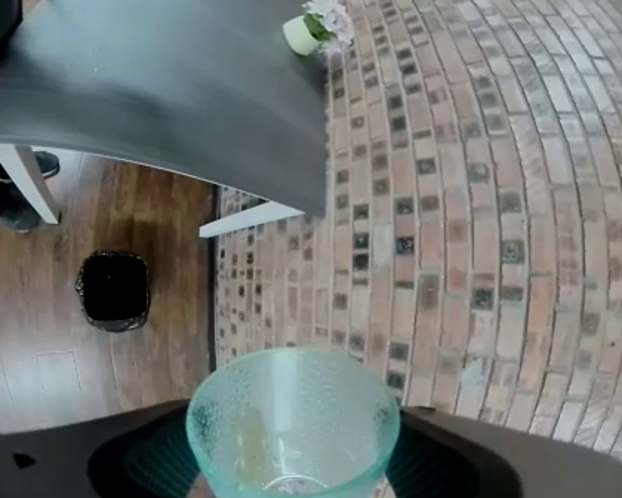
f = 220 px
**Question:** Say how far the bin @ (113, 288) is from the translucent pale green cup @ (293, 446).
(a) 8.3 inches (b) 13.7 inches (c) 22.5 inches (d) 37.1 inches
**Answer:** (d) 37.1 inches

**Question:** Estimate how far point (191, 157) lies from point (101, 396) in the physical scene.
(a) 70.2 inches (b) 44.5 inches
**Answer:** (b) 44.5 inches

**Question:** Which is farther from the spot the photo was taken from, the bin @ (113, 288) or the translucent pale green cup @ (293, 446)?
(a) the bin (b) the translucent pale green cup
**Answer:** (a) the bin

**Question:** From the camera, how far is point (267, 230)?
(a) 33.8 inches (b) 50.0 inches
**Answer:** (a) 33.8 inches

**Question:** Between point (267, 230) and point (175, 180), what's the distance?
(a) 24.5 inches (b) 34.5 inches
**Answer:** (a) 24.5 inches

**Question:** I'm trying to figure out how much farther back point (262, 92) is than point (191, 157). Any idea?
(a) 5.9 inches (b) 2.9 inches
**Answer:** (a) 5.9 inches

